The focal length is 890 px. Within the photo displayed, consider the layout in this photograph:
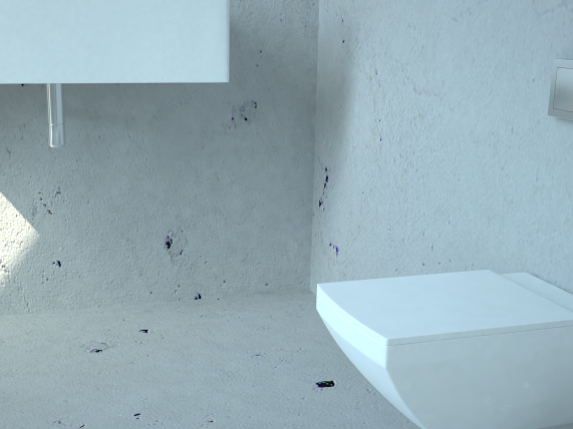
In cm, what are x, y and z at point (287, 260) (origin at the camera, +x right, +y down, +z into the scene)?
(0, 14, 279)

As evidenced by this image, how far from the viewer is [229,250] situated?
2721 mm

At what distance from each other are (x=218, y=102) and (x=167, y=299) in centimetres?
61

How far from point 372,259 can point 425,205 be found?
340 millimetres

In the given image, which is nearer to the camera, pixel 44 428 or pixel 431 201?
pixel 44 428

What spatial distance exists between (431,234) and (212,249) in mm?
847

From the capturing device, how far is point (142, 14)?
6.85ft

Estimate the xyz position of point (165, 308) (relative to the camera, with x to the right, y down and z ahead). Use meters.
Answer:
(-0.36, 0.28, 2.63)

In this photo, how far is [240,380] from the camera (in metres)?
2.13

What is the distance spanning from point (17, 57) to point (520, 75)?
1099mm

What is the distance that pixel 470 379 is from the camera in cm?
138

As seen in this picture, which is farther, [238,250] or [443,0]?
[238,250]

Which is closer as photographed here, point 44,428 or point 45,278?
point 44,428

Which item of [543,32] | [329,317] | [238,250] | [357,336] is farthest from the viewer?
[238,250]

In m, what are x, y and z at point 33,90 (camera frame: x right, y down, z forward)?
(-0.69, -0.34, 2.43)

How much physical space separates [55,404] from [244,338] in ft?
1.96

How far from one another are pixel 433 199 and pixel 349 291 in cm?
59

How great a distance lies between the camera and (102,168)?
2537mm

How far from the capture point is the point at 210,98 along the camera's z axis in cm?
260

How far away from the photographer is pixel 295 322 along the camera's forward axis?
254cm

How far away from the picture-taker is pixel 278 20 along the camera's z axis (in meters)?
2.62

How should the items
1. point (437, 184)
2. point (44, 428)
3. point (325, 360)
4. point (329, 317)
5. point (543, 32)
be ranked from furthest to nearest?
1. point (325, 360)
2. point (437, 184)
3. point (44, 428)
4. point (543, 32)
5. point (329, 317)

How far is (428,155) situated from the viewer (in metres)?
2.06
